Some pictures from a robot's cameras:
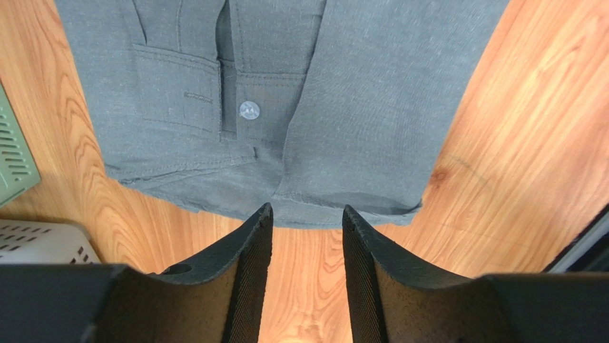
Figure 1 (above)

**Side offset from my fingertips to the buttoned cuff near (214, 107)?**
Left: 6.0 cm.

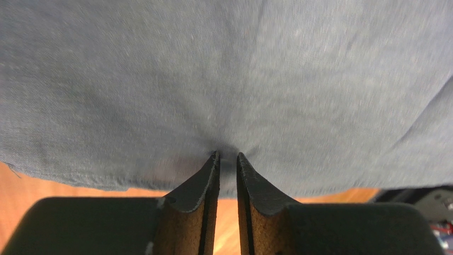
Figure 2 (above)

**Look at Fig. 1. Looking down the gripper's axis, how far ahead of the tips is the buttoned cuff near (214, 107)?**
7.5 cm.

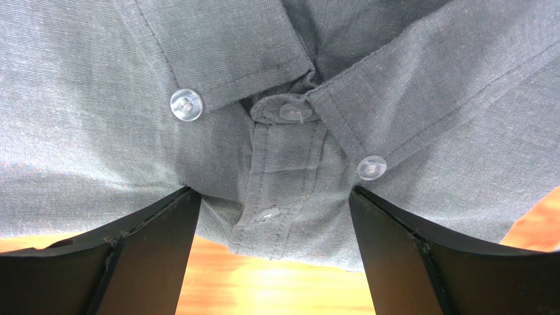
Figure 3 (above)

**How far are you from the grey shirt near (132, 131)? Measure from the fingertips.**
7.4 cm.

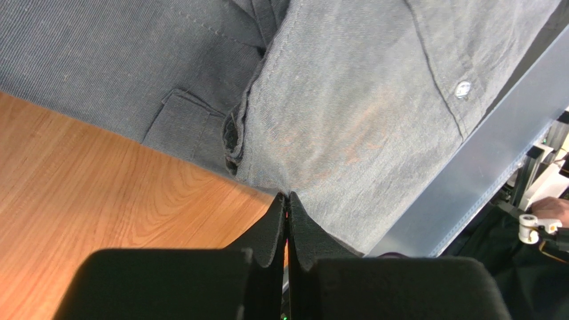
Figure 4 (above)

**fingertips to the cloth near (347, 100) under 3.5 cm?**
No.

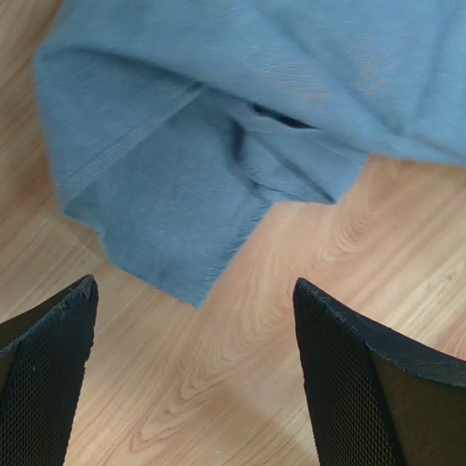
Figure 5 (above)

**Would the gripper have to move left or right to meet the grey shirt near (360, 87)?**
Right.

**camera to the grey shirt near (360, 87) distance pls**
19.0 cm.

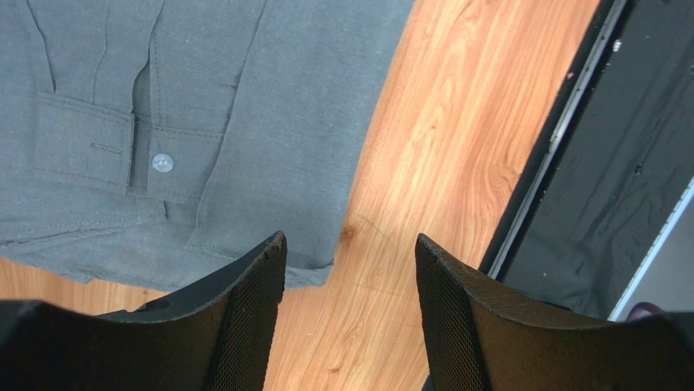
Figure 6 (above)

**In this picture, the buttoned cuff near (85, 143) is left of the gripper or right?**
Left.

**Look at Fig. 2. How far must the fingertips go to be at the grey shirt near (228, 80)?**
5.3 cm.

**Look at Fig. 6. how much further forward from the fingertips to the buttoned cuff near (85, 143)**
8.2 cm.

